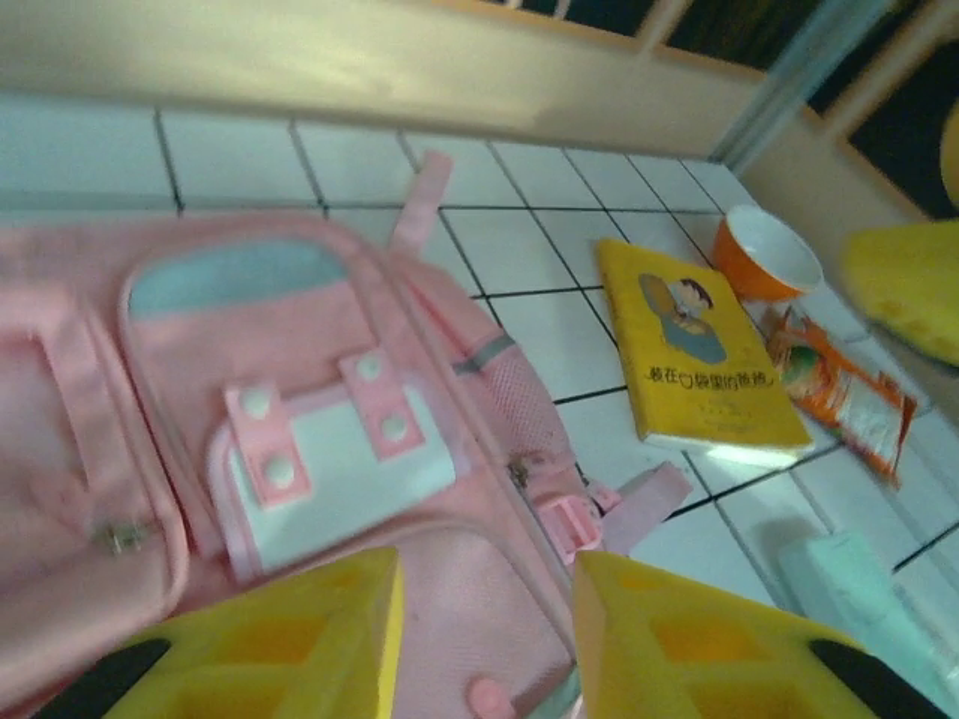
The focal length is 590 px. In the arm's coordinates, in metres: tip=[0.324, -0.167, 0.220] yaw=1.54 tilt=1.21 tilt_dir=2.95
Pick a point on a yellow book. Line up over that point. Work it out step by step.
Yellow book: pixel (697, 361)
Where the gripper would land: below the picture
Gap right in the picture ≈ 0.273 m
Gap up in the picture ≈ 0.286 m
Picture right, in the arm's axes = (cos(yaw), sin(yaw)) = (cos(1.54), sin(1.54)) = (0.031, 1.000)
Picture up, in the arm's axes = (-sin(yaw), cos(yaw)) = (-1.000, 0.031)
Move = gap right * picture right + gap up * picture up = 0.273 * (0.031, 1.000) + 0.286 * (-1.000, 0.031) = (-0.278, 0.282) m
New position = tip + move = (0.324, -0.167) + (-0.278, 0.282) = (0.046, 0.115) m
Length of the move = sqrt((-0.278)^2 + 0.282^2) = 0.396 m
Lined up before moving (within 0.02 m)? 0.396 >= 0.02, so no
